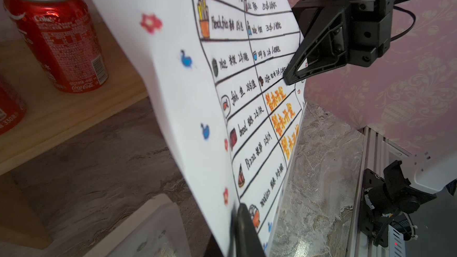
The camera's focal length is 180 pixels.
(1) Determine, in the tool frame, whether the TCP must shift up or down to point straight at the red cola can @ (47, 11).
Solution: Go up.
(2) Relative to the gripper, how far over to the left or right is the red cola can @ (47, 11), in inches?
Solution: It's 7.0 in left.
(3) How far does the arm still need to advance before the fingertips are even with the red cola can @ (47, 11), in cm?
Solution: 12.8 cm more.
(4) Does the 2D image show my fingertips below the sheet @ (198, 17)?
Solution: Yes.
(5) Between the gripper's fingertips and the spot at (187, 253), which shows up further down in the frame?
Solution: The spot at (187, 253) is further down in the frame.
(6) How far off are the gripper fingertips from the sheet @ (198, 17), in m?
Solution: 0.093 m in a straight line.
